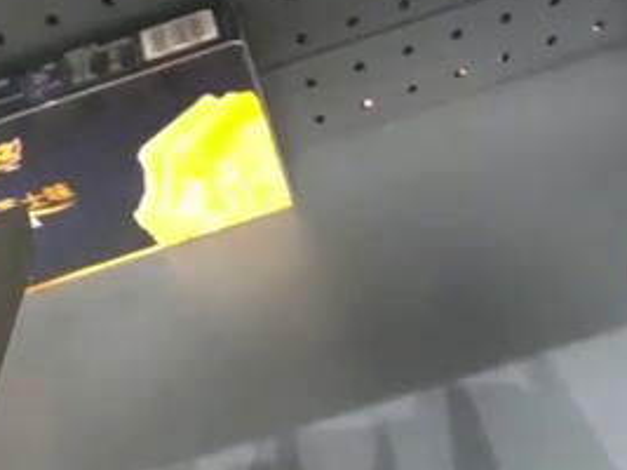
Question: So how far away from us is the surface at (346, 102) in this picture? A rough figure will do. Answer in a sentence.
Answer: The depth is 0.40m.

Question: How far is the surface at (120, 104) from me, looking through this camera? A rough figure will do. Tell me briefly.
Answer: 0.32m, roughly.

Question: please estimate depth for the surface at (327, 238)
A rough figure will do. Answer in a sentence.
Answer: Its depth is about 0.37m.

